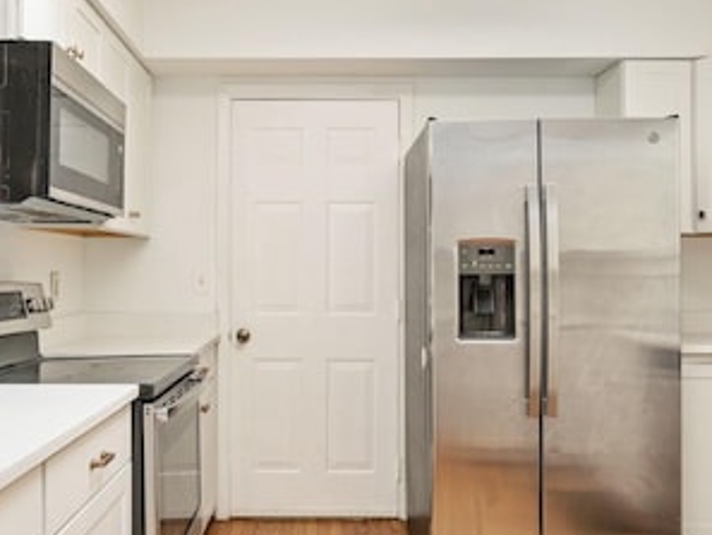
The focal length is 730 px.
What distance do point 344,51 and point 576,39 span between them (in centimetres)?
100

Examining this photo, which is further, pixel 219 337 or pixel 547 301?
pixel 219 337

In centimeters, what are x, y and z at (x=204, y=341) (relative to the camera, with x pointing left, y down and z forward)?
(64, 31, 304)

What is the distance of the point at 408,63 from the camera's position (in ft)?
10.7

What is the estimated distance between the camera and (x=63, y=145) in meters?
1.83

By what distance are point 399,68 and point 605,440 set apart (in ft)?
5.94

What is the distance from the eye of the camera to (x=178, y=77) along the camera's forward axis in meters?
3.50

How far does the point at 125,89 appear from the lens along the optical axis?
2.94 m

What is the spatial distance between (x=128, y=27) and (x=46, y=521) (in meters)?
2.12

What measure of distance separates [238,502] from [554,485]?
5.13 ft

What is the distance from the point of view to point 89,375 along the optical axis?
2.04 meters

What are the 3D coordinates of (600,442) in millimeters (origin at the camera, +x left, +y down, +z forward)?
(-875, 632, 2678)

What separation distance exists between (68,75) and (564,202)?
67.3 inches

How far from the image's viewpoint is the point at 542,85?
11.7 ft

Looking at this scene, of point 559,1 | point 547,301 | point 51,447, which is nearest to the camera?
point 51,447

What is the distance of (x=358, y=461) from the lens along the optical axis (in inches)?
139

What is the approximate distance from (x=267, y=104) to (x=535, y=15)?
129cm

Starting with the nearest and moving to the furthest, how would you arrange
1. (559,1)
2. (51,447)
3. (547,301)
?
(51,447)
(547,301)
(559,1)

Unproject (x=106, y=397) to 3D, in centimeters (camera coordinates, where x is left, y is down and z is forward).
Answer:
(58, 30, 166)

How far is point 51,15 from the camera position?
2.10m

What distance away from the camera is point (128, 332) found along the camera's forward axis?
3.44 metres

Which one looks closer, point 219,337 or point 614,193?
point 614,193
